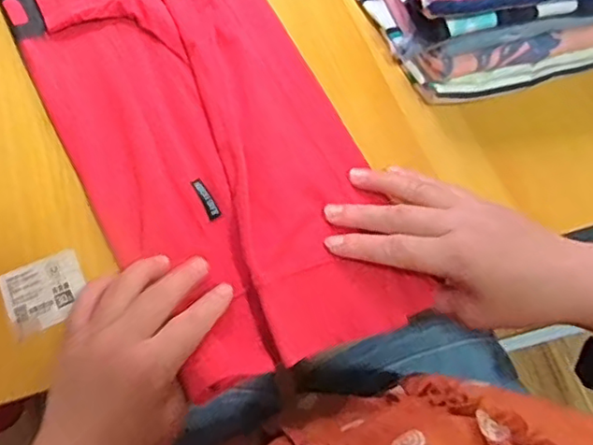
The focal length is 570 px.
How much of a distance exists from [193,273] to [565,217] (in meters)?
0.299

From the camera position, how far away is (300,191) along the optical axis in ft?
1.490

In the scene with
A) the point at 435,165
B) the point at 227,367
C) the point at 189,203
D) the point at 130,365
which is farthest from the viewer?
the point at 435,165

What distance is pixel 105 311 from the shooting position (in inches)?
14.51

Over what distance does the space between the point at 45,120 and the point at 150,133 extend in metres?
0.090

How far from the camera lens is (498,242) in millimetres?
429

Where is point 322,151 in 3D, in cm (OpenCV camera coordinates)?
(1.7, -5.8, 46.8)

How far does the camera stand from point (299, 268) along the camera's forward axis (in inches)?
16.84

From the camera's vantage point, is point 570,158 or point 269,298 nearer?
point 269,298

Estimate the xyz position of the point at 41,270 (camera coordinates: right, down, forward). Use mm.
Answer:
(-189, 37, 401)

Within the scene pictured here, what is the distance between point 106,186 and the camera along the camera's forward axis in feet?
1.407

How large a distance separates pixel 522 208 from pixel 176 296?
29.0 centimetres

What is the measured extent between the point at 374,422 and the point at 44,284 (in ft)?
0.771

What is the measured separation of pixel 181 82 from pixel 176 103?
20 mm

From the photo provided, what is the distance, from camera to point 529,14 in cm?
48.9

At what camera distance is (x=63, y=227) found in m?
0.415

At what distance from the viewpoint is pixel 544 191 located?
0.522 m

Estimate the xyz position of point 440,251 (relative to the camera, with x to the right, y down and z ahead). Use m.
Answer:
(0.089, 0.015, 0.419)

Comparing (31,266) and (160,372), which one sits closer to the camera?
(160,372)

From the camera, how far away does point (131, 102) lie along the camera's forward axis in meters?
0.451

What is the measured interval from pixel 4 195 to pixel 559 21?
472 mm

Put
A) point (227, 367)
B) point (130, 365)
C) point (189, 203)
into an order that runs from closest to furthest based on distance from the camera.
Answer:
point (130, 365)
point (227, 367)
point (189, 203)
